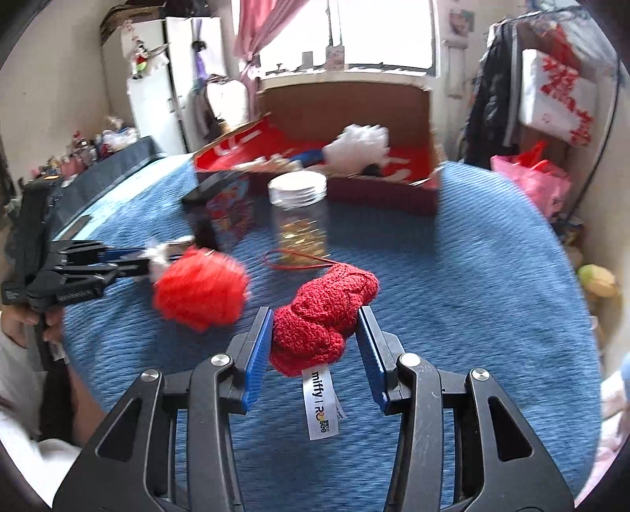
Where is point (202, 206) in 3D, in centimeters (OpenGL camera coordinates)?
(-10.1, 4.1, -20.4)

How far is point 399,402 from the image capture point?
6.2 centimetres

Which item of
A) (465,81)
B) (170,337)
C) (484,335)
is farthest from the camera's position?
(465,81)

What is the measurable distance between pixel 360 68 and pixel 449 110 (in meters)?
0.77

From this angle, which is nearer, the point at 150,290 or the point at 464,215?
the point at 150,290

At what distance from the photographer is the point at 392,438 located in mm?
106

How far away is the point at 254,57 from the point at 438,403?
2.57 metres

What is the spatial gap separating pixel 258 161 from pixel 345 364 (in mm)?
319

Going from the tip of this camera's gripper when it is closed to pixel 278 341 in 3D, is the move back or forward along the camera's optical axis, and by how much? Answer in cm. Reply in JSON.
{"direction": "back", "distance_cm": 2.3}

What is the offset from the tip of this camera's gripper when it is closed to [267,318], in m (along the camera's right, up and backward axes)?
(-0.021, 0.007, 0.025)

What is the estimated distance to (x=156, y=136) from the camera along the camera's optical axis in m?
1.39

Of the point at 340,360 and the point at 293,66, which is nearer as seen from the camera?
the point at 340,360

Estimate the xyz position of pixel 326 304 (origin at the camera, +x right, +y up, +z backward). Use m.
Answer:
(0.006, -0.025, -0.113)

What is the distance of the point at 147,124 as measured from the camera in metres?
1.28

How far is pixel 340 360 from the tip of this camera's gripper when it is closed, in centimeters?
4.6

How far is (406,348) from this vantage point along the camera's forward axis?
152mm

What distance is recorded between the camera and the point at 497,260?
0.666ft

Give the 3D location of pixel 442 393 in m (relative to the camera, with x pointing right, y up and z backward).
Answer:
(0.042, -0.046, -0.061)

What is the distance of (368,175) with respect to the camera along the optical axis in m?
0.31

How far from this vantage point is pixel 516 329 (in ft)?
0.46

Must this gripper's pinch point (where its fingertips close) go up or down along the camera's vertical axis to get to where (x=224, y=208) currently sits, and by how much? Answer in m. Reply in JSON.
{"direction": "up", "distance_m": 0.079}

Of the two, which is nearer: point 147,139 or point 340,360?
point 340,360

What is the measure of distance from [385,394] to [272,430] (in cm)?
9.3

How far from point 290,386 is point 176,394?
0.306ft

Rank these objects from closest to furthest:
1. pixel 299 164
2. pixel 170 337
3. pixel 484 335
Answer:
1. pixel 484 335
2. pixel 170 337
3. pixel 299 164

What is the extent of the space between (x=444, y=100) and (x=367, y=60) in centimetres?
67.9

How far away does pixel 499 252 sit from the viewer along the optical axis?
0.21 metres
